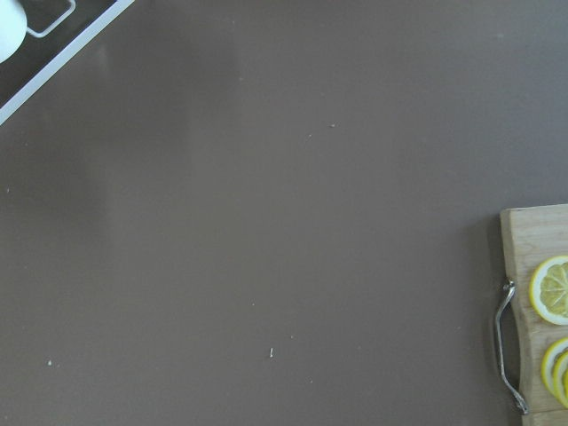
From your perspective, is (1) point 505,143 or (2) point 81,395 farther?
(1) point 505,143

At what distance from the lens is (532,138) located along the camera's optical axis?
0.37 m

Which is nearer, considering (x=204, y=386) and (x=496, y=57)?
(x=204, y=386)

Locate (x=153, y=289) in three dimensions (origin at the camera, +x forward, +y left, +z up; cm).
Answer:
(35.4, 11.2, -6.4)

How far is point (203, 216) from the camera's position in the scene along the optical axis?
35.9 cm

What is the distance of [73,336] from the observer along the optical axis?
350mm

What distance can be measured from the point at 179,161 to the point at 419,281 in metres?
0.23

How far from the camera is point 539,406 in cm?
34.7

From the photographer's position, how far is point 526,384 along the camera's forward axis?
1.157 ft

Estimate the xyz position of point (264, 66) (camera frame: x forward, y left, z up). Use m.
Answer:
(0.367, 0.017, 0.133)

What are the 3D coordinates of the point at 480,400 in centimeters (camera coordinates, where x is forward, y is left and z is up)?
(36.1, -17.2, -16.3)

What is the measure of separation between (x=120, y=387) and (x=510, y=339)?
34.1 centimetres

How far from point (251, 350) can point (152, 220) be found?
141mm

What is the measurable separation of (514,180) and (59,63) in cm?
41.5

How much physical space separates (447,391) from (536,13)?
1.161ft

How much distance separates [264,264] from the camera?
0.36 metres

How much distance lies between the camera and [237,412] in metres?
0.35

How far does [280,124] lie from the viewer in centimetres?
36.6

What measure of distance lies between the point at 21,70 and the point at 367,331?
373 millimetres

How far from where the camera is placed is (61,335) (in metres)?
0.35
